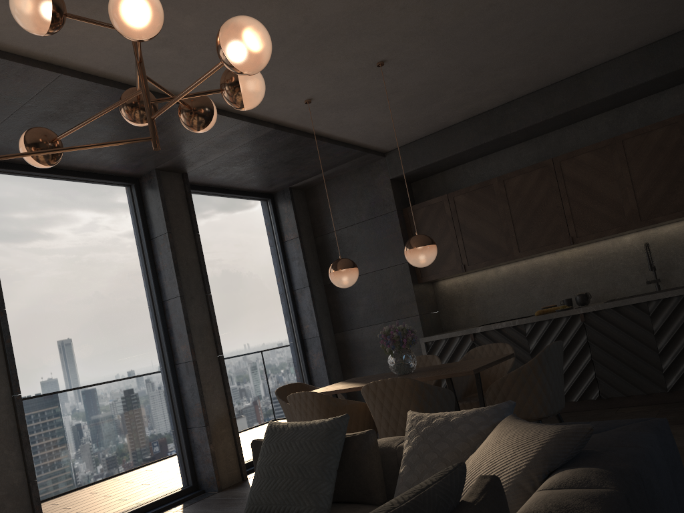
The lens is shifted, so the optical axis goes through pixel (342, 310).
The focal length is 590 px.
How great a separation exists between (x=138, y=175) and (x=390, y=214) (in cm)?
269

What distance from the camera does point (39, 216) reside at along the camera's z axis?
4.76m

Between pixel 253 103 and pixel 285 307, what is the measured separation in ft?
15.0

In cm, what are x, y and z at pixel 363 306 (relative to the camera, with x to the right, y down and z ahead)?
(25, -5, 693)

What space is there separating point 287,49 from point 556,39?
218 cm

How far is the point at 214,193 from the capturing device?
637cm

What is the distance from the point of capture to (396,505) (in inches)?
49.2

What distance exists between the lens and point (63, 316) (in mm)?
4763

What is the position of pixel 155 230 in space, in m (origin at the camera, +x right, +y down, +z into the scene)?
(-1.73, -0.74, 5.49)

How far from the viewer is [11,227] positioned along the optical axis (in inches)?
180

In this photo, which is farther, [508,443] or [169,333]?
[169,333]

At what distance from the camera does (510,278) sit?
6387 millimetres

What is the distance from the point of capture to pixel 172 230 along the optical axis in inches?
216

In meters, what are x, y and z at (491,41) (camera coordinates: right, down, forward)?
(1.11, -2.00, 4.37)

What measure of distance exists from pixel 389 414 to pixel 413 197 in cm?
396

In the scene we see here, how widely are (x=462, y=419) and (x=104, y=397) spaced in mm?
3496

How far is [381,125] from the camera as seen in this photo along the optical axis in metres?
5.70

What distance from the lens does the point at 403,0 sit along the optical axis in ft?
11.7

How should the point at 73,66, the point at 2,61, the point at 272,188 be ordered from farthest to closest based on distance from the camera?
1. the point at 272,188
2. the point at 73,66
3. the point at 2,61

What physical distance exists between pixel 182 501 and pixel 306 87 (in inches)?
143

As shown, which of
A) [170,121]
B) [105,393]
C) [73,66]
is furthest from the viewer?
[105,393]

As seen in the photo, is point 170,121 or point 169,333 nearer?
point 170,121
